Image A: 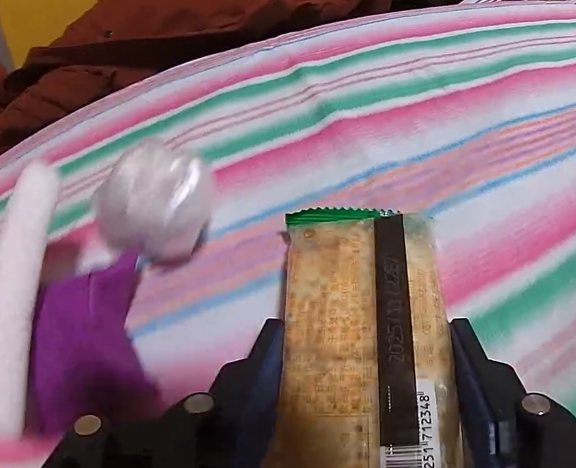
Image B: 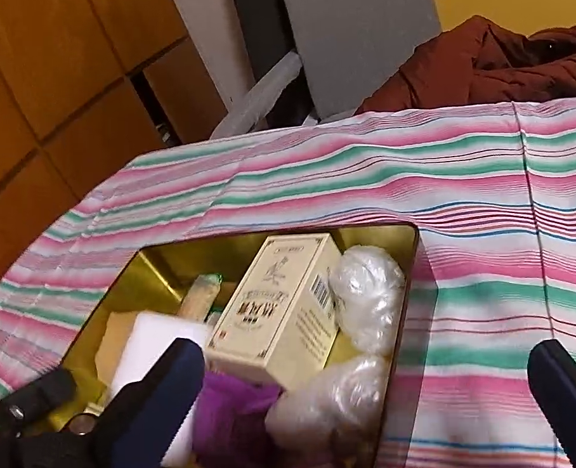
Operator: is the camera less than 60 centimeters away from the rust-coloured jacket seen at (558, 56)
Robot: yes
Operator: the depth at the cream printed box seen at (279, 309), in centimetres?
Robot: 21.0 centimeters
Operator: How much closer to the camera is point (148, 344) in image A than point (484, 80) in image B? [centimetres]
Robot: 31.2 centimeters
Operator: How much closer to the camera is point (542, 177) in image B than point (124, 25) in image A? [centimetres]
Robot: 8.5 centimeters
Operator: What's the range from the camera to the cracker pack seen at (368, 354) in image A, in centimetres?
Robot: 10.2 centimeters
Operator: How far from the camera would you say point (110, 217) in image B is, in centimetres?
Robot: 60.9 centimeters
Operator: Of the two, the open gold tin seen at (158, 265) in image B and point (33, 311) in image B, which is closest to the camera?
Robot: the open gold tin seen at (158, 265) in image B
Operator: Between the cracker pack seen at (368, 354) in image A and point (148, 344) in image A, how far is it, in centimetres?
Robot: 8.2 centimeters
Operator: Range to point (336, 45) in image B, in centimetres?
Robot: 88.8 centimeters
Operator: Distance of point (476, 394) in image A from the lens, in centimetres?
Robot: 7.7 centimeters
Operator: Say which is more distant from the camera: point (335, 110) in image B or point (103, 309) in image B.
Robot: point (335, 110) in image B
